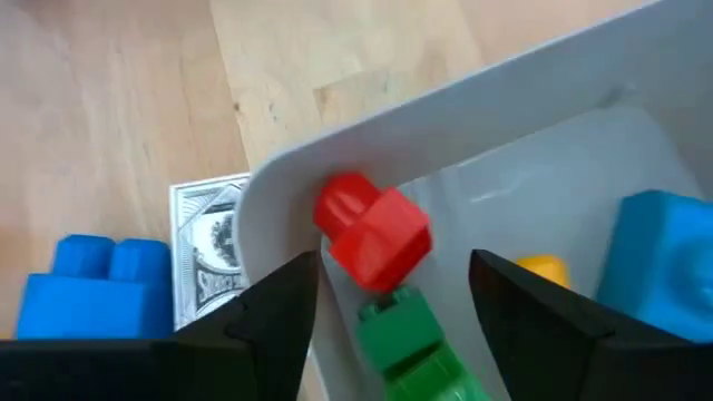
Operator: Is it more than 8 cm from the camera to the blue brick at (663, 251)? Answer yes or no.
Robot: yes
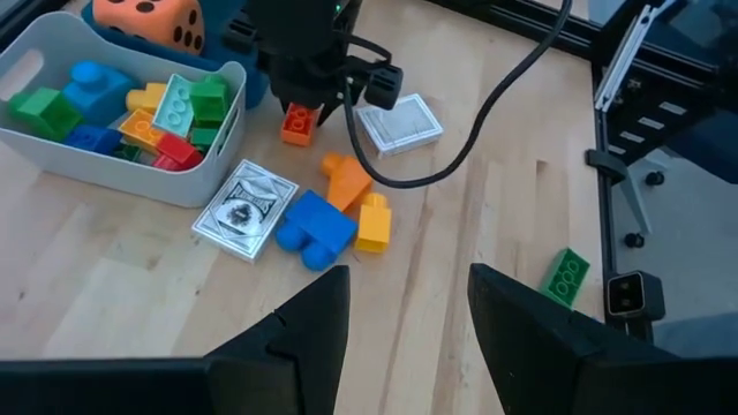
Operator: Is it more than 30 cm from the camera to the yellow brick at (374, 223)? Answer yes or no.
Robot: yes
